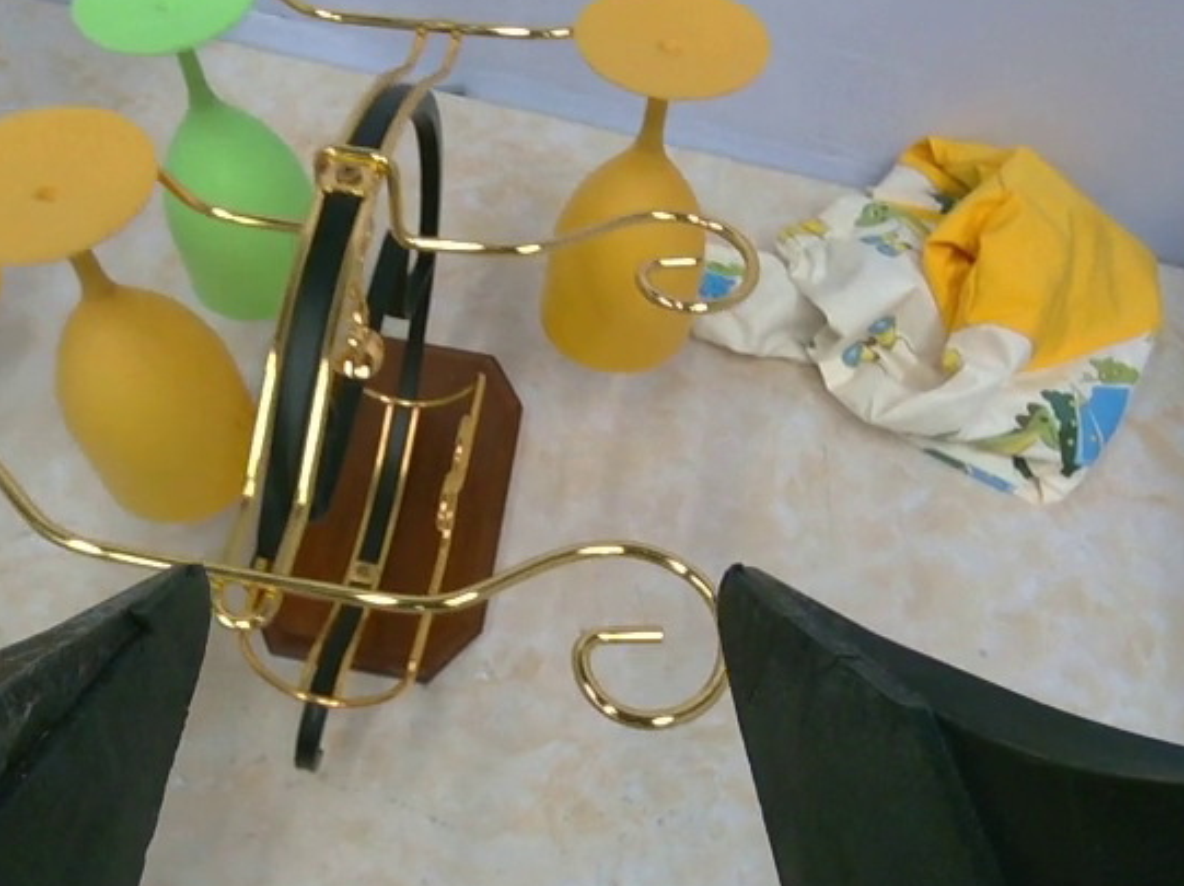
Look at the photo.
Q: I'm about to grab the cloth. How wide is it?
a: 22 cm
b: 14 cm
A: a
